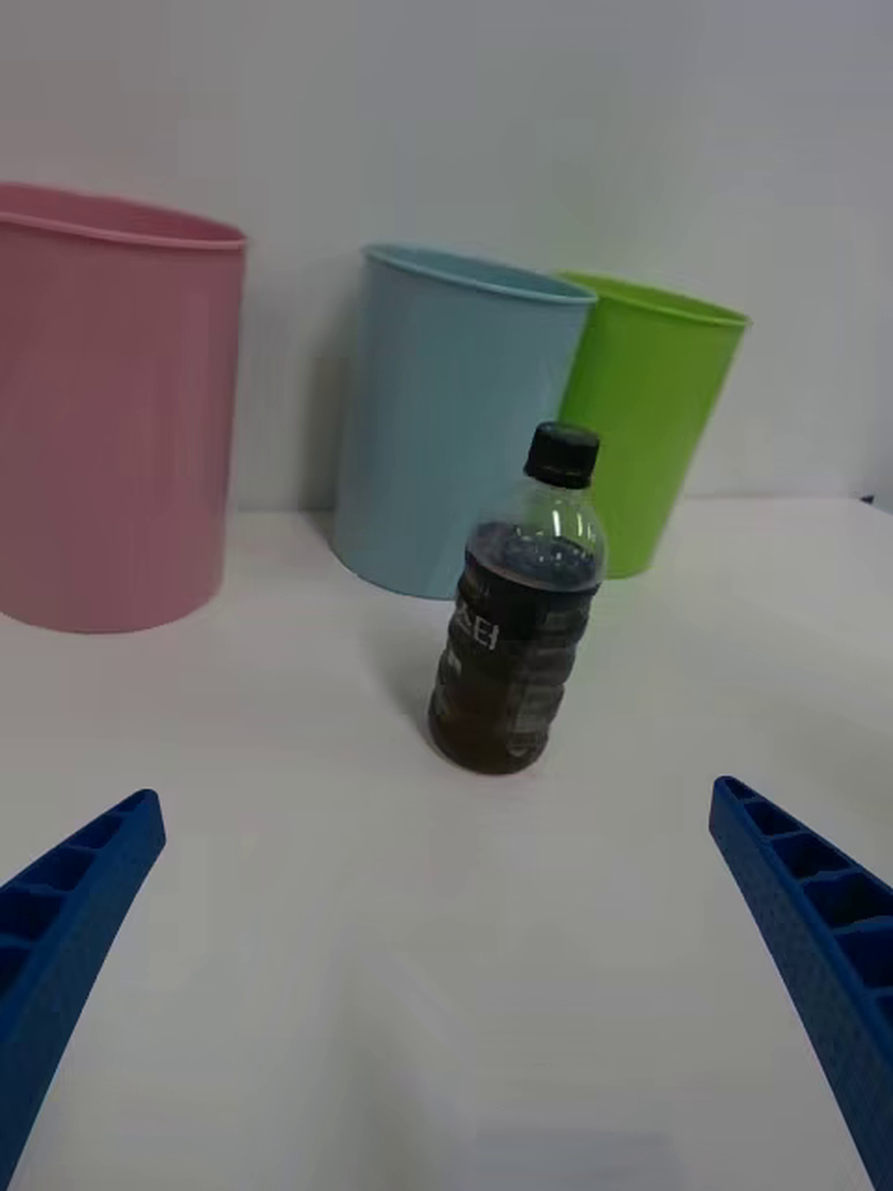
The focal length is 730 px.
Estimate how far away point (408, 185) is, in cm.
52.8
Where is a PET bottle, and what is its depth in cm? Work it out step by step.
Location: (518, 622)
Edges: (458, 584), (589, 614)
Span in the image = √((589 - 458)² + (614 - 584)²) = 134 px
Physical span ≈ 6.5 cm
Depth = focal length × physical span / span in the image = 730 × 6.5 / 134 = 35.4 cm
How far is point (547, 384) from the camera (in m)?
0.479
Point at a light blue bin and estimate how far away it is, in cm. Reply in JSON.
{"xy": [453, 443], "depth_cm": 48.1}
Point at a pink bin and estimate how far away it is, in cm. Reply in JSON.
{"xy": [106, 428], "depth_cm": 37.4}
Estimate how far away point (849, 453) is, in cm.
91.0
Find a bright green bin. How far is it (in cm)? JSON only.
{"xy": [652, 443], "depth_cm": 56.4}
